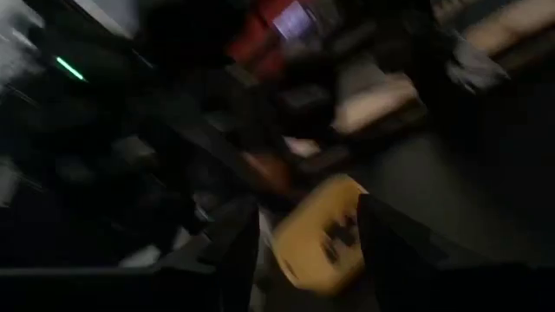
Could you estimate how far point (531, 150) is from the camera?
13.23 inches

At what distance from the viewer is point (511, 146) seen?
1.166 feet

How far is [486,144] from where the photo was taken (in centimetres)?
37.9

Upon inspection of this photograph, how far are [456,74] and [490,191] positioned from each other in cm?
19.7

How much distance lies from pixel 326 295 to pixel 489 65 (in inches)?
16.74

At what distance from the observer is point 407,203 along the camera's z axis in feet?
1.323

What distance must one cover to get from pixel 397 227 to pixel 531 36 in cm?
54.5

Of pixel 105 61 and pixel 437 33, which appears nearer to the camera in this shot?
pixel 105 61

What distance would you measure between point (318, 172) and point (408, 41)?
0.955 feet

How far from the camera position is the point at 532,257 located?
0.900 feet

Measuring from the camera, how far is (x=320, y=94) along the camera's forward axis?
0.200 meters

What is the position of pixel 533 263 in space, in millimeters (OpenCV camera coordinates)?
(245, 102, 271)

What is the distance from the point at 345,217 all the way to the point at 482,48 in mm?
376

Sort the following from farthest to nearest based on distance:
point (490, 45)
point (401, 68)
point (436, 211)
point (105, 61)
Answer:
point (490, 45) > point (401, 68) > point (436, 211) > point (105, 61)

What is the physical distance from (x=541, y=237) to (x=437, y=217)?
0.100 meters

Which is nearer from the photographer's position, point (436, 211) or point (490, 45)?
point (436, 211)

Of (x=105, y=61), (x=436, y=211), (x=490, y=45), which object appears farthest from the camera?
(x=490, y=45)

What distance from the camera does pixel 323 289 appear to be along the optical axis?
0.395 meters

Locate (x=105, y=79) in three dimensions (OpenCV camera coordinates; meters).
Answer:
(-0.100, -0.045, 0.161)

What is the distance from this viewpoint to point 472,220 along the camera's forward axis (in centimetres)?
33.1

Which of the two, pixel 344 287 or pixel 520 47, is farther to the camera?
pixel 520 47

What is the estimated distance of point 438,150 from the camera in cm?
42.2

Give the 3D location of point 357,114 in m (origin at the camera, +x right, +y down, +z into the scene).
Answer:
(0.166, -0.093, 0.605)
